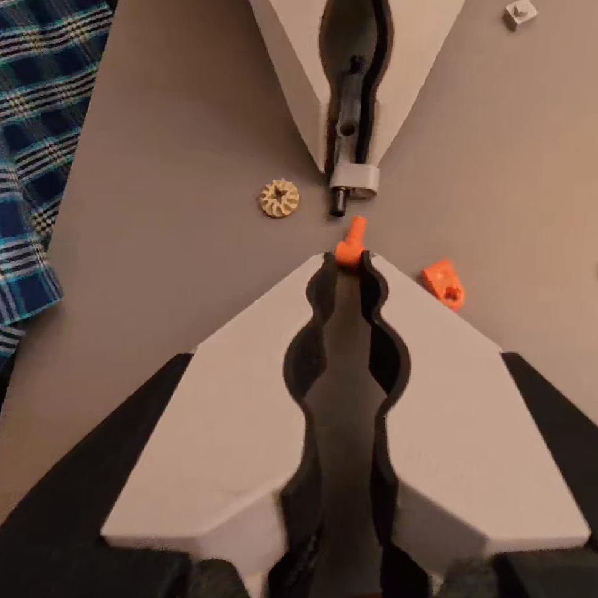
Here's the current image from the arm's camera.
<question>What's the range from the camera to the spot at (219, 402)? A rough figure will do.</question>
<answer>roughly 8 cm</answer>
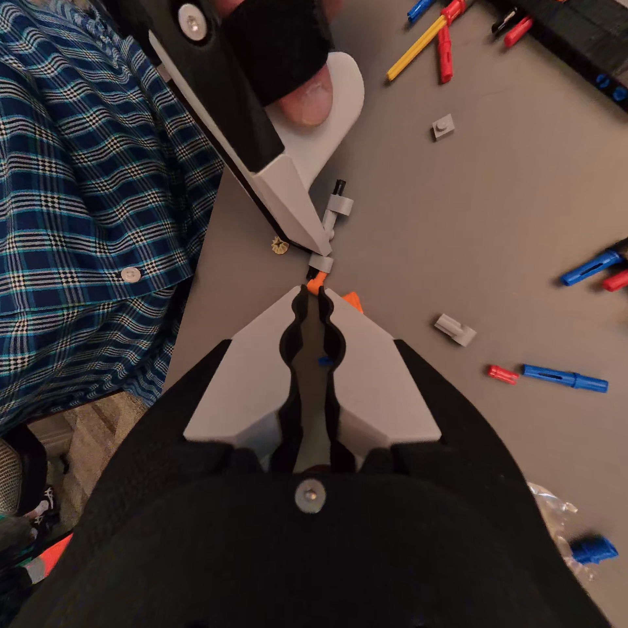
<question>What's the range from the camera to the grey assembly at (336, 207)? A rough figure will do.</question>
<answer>roughly 14 cm</answer>
